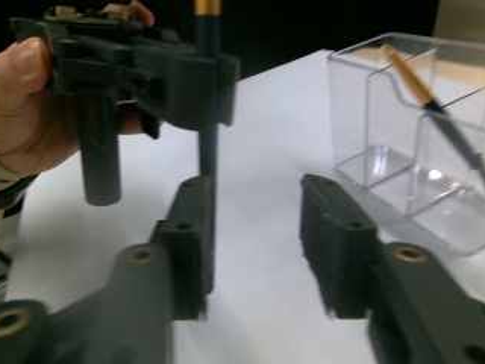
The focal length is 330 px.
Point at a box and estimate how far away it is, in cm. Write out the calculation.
Location: (397, 156)
Edges: (438, 40), (438, 237)
Size in the image = 237 - 40 = 197 px
Actual size ≈ 12.9 cm
Depth = focal length × actual size / size in the image = 330 × 12.9 / 197 = 21.6 cm
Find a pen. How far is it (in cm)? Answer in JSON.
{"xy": [452, 134], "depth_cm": 16.8}
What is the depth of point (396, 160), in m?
0.214
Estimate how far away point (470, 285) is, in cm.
18.2
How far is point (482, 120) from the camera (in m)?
0.207
